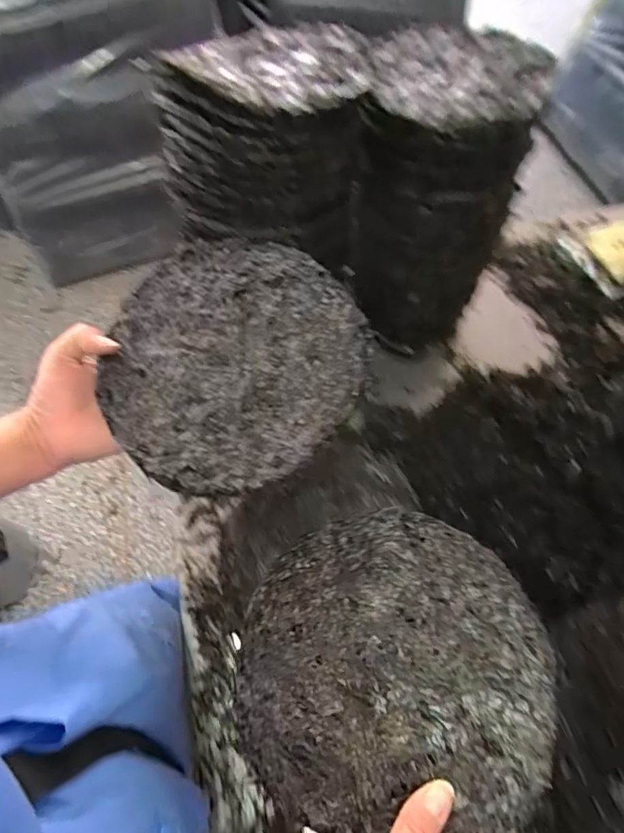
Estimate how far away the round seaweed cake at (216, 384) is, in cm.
35.7
